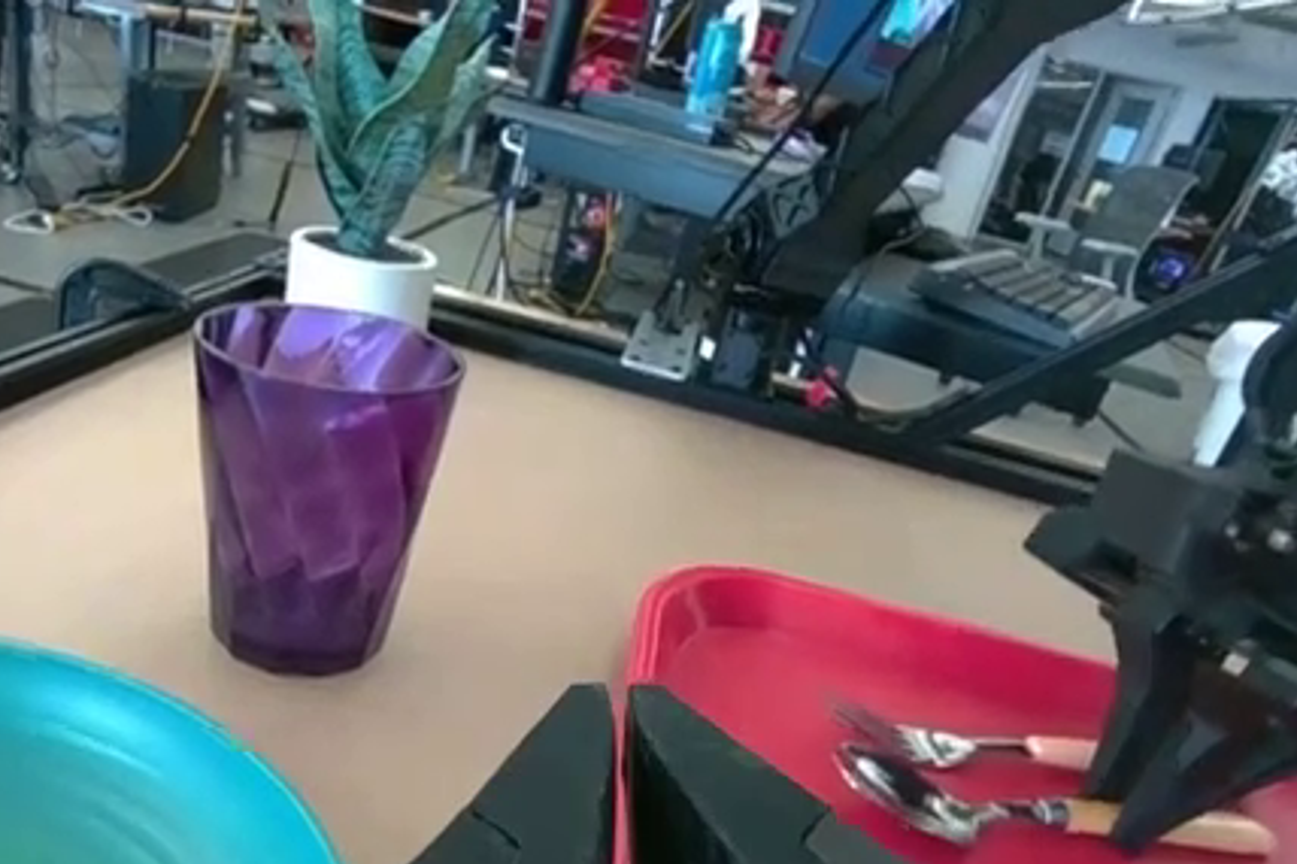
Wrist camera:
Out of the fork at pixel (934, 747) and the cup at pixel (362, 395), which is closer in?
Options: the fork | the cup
the cup
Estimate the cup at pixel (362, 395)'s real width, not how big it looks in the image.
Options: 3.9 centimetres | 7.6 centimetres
7.6 centimetres
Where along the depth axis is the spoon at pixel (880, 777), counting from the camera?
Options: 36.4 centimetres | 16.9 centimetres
36.4 centimetres
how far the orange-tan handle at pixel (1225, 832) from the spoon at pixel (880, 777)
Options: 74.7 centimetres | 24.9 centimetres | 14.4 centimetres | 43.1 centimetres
14.4 centimetres
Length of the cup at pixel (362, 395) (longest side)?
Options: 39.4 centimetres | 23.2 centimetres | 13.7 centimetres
13.7 centimetres
